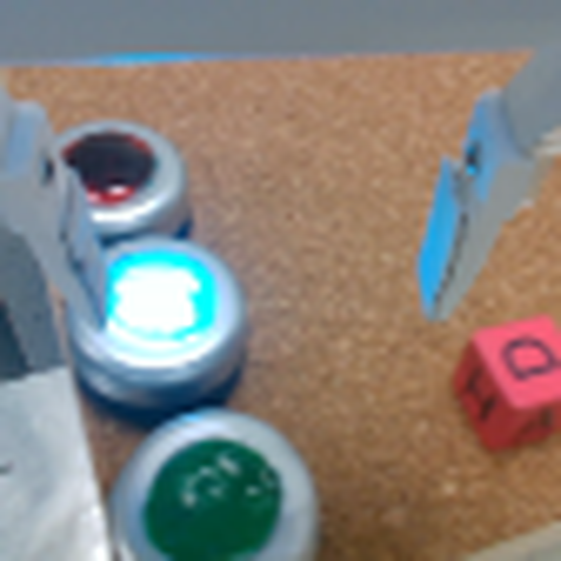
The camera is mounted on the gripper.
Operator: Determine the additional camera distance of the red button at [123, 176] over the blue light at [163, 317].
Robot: The red button at [123, 176] is 4 cm farther back.
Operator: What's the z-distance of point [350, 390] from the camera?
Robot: Close to 29 cm.
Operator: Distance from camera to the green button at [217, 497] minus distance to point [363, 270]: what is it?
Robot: I'd say -12 cm.
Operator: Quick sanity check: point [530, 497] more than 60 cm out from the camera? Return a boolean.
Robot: False
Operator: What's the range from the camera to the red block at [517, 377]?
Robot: About 26 cm.
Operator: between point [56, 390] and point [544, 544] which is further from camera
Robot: Point [56, 390], it's more distant.
